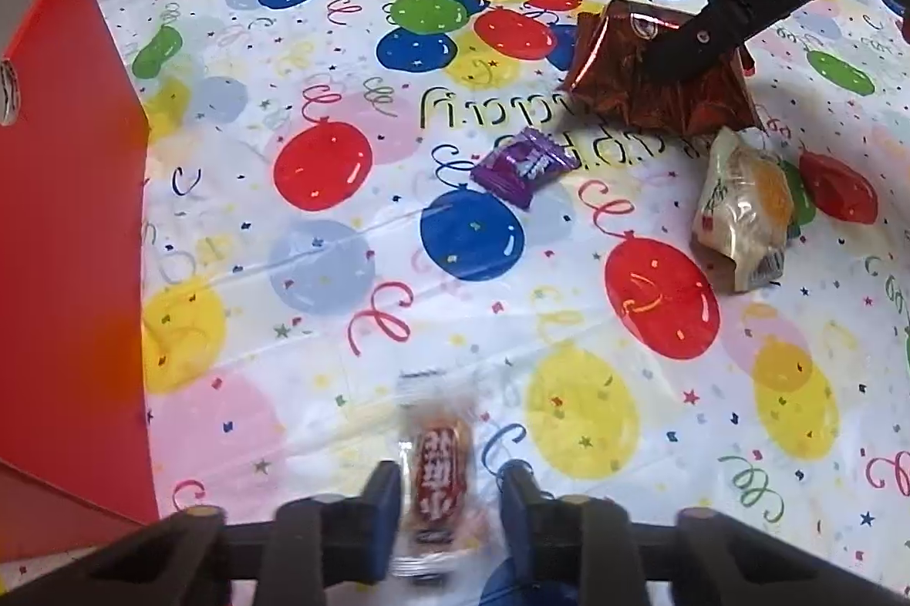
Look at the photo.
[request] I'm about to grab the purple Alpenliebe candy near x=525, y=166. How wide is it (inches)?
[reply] 0.9
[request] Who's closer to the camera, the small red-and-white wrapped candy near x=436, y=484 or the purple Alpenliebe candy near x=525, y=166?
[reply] small red-and-white wrapped candy
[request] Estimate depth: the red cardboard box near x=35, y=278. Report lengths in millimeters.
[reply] 119
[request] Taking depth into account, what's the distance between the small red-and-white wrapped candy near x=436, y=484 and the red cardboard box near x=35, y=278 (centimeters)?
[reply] 12.1
